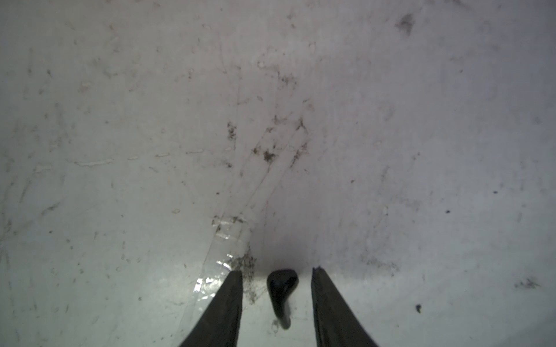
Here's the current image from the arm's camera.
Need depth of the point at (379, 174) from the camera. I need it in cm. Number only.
10.1
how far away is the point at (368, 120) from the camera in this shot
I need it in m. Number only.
0.097
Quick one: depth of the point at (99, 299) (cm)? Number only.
10.7
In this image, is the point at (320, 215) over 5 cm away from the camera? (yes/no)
yes
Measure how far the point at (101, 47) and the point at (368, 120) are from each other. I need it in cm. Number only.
13.2
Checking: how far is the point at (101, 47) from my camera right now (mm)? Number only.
89
